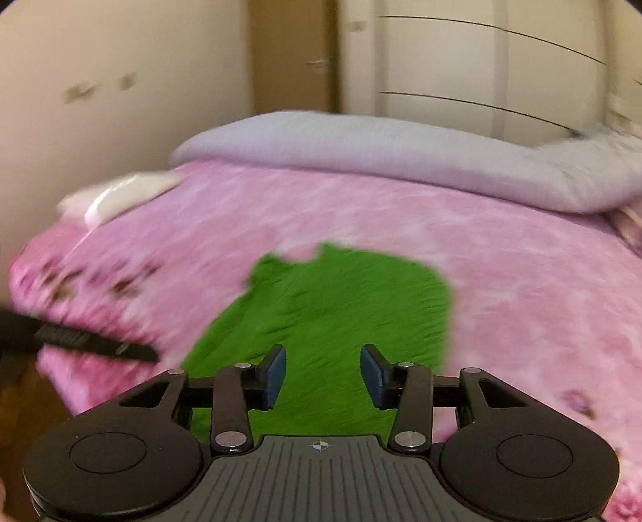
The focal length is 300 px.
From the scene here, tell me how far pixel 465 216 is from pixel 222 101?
2252 millimetres

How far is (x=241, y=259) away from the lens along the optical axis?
1.453 ft

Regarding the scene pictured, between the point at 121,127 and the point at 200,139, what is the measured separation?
0.923 m

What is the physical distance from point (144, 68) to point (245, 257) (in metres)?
1.848

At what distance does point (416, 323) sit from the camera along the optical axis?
0.990ft

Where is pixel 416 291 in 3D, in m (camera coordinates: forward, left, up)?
(0.345, -0.112, -0.035)

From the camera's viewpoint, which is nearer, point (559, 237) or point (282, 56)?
point (559, 237)

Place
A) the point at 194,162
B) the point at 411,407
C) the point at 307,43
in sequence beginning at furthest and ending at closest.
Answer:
1. the point at 307,43
2. the point at 194,162
3. the point at 411,407

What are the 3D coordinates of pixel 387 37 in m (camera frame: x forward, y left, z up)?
(1.722, -0.476, 1.606)

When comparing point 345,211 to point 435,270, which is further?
point 345,211

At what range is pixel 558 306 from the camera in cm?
32.6

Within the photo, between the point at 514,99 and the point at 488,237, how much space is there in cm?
186.1

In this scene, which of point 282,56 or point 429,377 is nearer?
point 429,377

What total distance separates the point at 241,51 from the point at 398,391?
2.789 meters

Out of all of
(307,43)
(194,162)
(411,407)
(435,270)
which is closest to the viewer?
(411,407)

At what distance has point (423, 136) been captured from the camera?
0.776 meters

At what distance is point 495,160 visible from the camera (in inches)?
27.22

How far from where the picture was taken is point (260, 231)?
1.739ft

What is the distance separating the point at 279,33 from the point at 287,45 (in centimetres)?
14.1

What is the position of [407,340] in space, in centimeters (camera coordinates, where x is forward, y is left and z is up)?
(28.3, -8.5, -7.7)

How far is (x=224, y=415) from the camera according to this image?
2.51 inches

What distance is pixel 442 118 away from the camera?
1889 millimetres

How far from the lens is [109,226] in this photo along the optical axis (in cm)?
57.2
